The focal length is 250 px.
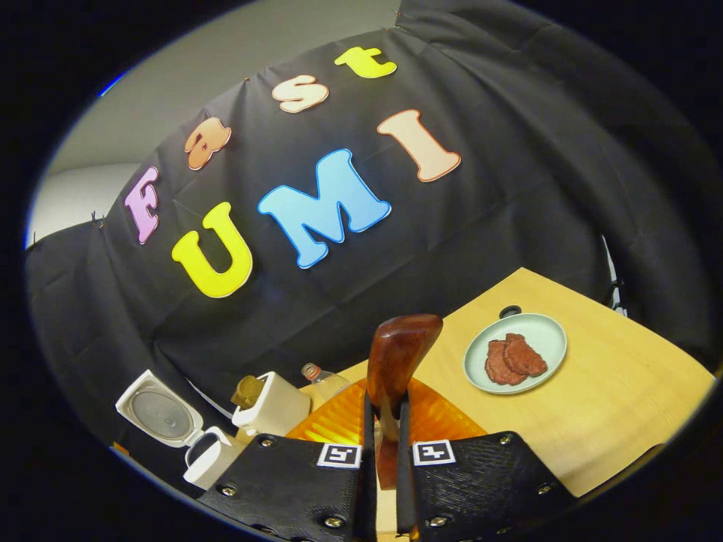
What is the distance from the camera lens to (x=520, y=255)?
0.703 m

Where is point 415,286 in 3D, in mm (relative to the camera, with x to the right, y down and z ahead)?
(173, 57, 769)

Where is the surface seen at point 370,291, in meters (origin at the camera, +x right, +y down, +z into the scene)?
(0.030, 0.077, 0.788)

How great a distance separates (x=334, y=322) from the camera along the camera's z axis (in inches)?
32.48

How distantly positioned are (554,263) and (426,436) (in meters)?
0.864

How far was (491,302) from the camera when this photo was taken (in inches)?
23.27

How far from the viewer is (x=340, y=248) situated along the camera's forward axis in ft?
2.512

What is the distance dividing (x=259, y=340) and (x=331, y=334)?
11.80 inches

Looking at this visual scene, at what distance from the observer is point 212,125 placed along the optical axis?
0.666 meters

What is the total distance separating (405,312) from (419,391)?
698 mm

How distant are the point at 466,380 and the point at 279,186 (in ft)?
2.684

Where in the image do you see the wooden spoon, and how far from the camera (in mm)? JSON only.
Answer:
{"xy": [397, 361], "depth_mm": 89}

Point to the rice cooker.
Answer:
[201, 452]

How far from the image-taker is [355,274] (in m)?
0.780

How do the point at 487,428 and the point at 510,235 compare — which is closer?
the point at 487,428

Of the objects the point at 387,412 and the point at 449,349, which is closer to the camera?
the point at 387,412

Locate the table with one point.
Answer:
(615, 421)

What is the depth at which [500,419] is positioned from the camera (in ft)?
0.904

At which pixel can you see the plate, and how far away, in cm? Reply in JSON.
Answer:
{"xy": [547, 331], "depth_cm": 35.0}

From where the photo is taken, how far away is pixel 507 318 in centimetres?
44.3

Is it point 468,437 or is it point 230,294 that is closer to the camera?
point 468,437
